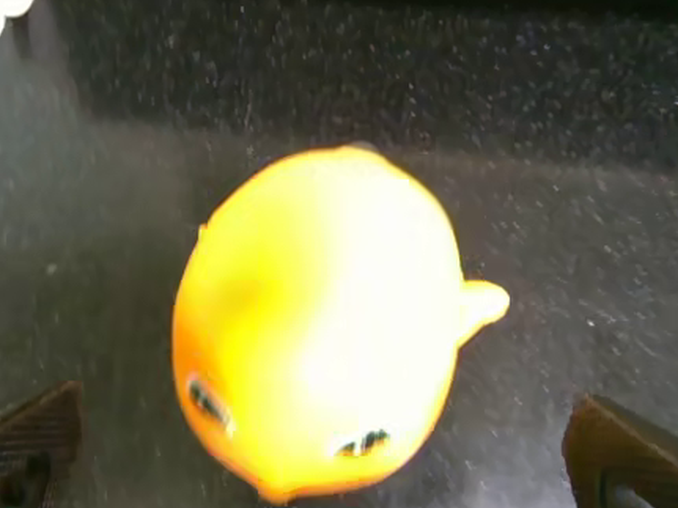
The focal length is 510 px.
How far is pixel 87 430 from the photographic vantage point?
206 mm

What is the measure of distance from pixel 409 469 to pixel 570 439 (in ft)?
0.363

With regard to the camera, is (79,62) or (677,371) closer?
(677,371)

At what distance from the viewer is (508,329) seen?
0.219 metres

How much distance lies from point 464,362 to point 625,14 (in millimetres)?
197

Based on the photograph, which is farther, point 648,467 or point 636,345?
point 636,345

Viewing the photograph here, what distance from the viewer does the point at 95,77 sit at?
0.893 ft

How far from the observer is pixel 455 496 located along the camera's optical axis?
0.196 m

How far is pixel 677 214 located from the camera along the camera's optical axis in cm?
23.2

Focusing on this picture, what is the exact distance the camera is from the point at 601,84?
257 mm

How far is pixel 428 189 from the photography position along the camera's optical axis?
0.793ft

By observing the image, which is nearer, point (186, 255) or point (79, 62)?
point (186, 255)

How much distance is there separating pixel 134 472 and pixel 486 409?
0.145 m

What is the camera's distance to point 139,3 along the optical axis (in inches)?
11.39

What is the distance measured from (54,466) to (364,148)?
197 millimetres

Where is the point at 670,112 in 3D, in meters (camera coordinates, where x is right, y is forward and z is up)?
(0.154, 0.250, 0.066)

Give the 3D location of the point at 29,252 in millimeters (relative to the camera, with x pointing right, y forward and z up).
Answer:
(-152, 237, 1)
